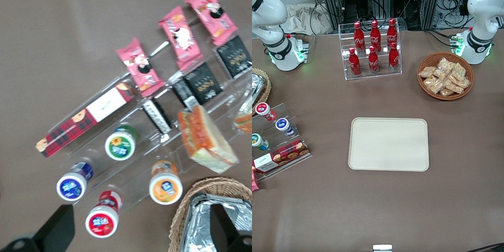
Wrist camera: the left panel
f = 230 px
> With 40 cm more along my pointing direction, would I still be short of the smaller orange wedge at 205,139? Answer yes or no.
no
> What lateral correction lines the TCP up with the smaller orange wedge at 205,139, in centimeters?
8.1 cm to the right
